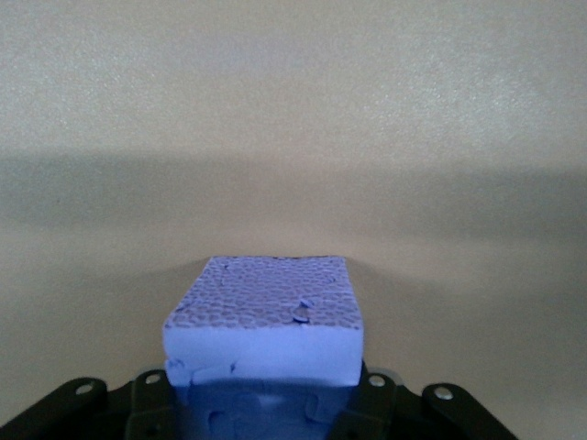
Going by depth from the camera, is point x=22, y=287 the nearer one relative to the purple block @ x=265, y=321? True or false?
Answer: False
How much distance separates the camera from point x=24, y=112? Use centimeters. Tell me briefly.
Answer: Point x=24, y=112 is at a depth of 14.3 cm.
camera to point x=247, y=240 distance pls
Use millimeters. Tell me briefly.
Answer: Measured from the camera, point x=247, y=240 is 156 mm away.
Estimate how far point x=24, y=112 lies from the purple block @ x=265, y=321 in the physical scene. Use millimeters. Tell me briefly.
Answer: The straight-line distance between the purple block @ x=265, y=321 and point x=24, y=112 is 131 mm.
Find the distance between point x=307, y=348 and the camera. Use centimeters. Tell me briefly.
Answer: From where the picture was taken, point x=307, y=348 is about 10.4 cm away.
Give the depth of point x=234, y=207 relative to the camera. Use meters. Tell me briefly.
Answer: The z-distance from the camera to point x=234, y=207 is 0.153 m.
